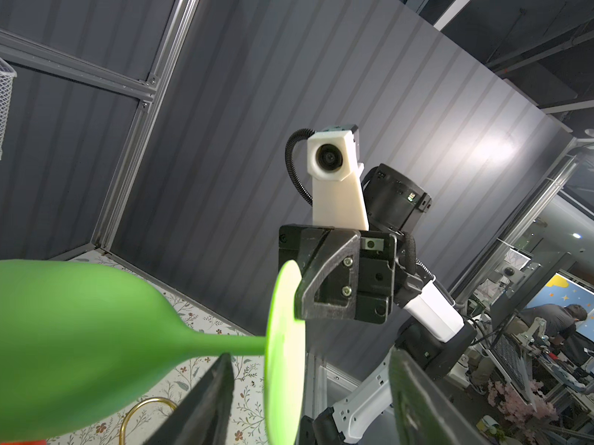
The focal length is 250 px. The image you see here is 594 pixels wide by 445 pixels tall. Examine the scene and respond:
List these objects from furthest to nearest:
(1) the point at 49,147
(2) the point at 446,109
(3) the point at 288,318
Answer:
(2) the point at 446,109
(1) the point at 49,147
(3) the point at 288,318

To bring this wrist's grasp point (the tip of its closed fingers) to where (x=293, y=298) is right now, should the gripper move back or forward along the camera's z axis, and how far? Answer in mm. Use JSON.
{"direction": "forward", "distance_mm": 46}

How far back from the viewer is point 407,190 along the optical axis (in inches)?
10.26

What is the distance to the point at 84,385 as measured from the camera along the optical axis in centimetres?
11.0

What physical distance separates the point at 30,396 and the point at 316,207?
0.596 ft

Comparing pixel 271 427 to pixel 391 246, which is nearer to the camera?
pixel 271 427

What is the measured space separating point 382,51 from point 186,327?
0.703 metres

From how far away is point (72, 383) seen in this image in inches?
4.26

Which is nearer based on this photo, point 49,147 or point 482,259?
point 49,147

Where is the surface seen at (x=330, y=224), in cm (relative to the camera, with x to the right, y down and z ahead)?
(3.0, 0.2, 21.7)

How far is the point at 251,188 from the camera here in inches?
28.75

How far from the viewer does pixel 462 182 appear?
0.659 m

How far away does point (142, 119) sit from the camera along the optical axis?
27.41 inches

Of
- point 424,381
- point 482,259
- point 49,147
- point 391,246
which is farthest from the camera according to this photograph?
point 482,259

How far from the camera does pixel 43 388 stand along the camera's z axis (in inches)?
4.14

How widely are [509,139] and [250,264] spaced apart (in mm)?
790

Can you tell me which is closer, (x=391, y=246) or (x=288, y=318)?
(x=288, y=318)

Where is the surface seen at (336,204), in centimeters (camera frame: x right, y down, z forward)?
(3.4, -1.4, 20.7)

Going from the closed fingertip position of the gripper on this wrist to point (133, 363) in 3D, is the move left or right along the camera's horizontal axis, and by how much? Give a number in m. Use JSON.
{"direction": "left", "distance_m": 0.078}

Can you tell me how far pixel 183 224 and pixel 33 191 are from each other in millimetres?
316

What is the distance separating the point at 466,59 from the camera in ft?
1.917

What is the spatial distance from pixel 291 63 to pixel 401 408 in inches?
27.92

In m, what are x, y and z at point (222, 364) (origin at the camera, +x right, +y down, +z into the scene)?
(-0.025, 0.045, 0.086)

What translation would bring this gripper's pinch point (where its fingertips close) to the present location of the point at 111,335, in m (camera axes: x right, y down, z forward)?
(-0.086, -0.005, 0.020)

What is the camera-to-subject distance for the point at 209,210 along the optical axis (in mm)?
762

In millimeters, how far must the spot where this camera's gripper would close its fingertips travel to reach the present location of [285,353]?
20

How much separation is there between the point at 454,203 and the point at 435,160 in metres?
0.129
